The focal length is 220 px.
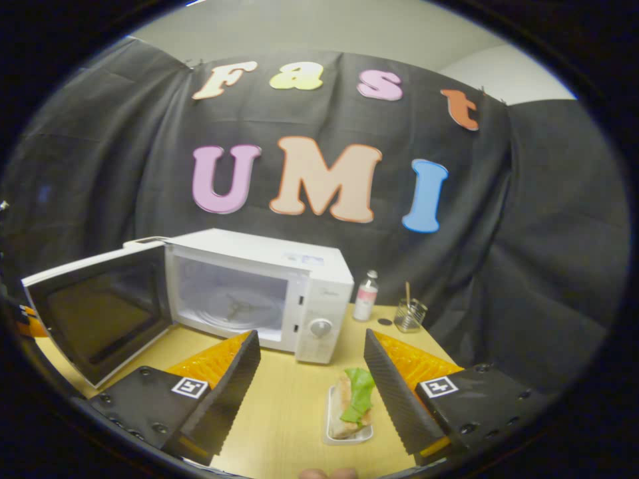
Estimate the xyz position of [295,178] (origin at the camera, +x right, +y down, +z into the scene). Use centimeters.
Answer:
(-8.3, -24.1, 71.0)

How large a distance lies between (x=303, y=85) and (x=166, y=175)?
2.302ft

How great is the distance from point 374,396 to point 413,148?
0.885 metres

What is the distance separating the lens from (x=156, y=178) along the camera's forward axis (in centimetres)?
67.8

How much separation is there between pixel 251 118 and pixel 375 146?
19.21 inches

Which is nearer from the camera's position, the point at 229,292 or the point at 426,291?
the point at 229,292

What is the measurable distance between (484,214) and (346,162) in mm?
667

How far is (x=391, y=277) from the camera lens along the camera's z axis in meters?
0.774

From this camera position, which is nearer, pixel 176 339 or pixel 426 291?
pixel 176 339

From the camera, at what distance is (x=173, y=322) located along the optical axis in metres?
0.407

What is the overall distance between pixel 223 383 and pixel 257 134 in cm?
82.8

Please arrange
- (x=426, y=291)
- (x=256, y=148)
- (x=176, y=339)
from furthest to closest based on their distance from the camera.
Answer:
1. (x=426, y=291)
2. (x=256, y=148)
3. (x=176, y=339)

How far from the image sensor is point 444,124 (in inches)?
25.87

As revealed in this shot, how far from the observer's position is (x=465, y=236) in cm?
74.9

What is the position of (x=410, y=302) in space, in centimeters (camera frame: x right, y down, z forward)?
(31.8, 24.6, 66.4)

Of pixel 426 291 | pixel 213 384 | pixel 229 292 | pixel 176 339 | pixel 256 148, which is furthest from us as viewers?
pixel 426 291

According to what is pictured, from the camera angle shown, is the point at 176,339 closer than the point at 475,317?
Yes

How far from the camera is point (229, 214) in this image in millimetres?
731

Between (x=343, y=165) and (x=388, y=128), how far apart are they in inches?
10.20

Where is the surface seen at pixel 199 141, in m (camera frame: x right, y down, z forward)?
(-0.479, -0.453, 0.670)

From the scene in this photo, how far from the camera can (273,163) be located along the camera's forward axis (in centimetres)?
70.3

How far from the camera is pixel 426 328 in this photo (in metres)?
0.832

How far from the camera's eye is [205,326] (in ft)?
1.376
